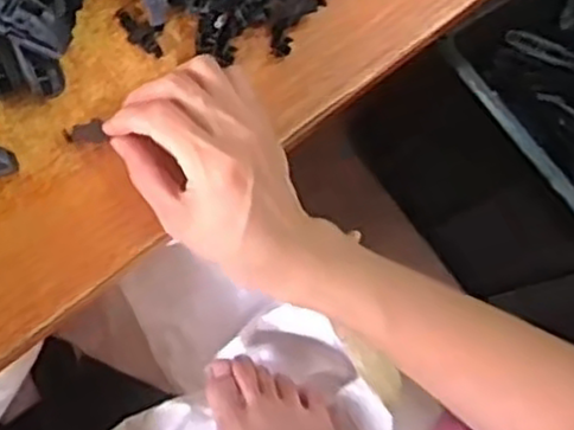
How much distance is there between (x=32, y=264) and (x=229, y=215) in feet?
0.348

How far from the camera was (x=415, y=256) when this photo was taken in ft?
3.979

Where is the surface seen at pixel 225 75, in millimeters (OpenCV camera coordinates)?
(-31, -71, 411)

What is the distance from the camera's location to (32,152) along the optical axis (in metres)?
0.415

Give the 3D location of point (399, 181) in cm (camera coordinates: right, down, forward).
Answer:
(12.6, -4.5, 105.5)

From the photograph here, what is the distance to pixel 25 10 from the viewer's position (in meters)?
0.391

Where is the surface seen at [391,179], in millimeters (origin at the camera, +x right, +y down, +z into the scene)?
(119, -48, 1067)

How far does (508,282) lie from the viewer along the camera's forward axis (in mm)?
996

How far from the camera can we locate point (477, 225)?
3.229 feet

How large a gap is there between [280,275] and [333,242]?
3.9 cm

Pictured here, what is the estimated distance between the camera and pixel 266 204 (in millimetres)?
403

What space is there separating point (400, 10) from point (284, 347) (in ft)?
0.925

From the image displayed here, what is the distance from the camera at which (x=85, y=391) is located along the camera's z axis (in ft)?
3.023

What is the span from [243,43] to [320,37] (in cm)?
4.3

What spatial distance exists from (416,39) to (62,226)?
0.230 metres

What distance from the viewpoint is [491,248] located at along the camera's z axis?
3.229 feet

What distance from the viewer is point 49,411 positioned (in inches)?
35.57
